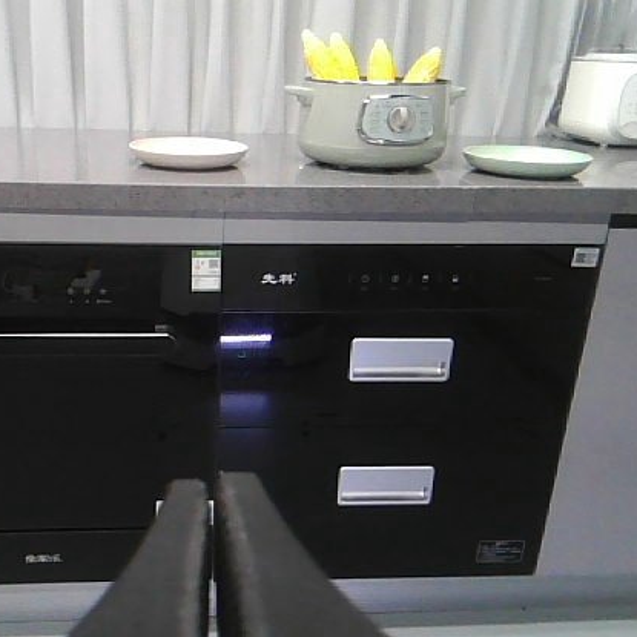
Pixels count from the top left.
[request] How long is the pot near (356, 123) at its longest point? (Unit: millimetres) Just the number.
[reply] 229
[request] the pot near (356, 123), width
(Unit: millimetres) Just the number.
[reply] 143
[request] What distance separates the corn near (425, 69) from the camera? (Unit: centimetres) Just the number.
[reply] 126.3
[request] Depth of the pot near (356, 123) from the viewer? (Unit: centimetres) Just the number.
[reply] 116.8
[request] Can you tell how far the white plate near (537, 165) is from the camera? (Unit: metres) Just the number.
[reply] 1.153
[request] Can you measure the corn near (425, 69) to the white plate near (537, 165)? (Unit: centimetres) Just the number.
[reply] 25.2
